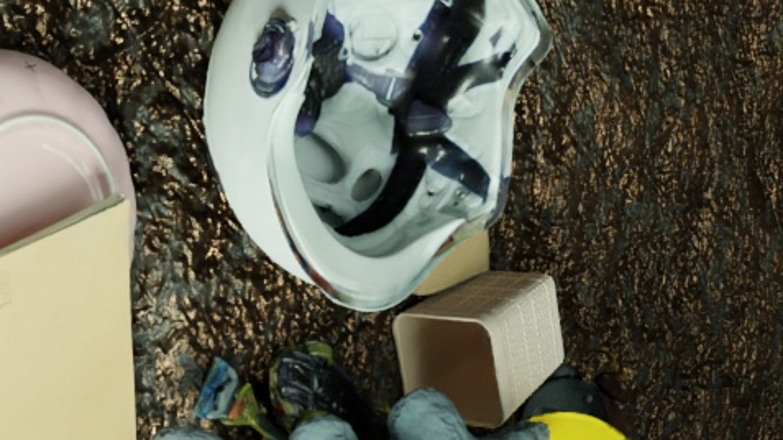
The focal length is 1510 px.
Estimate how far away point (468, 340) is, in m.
1.130
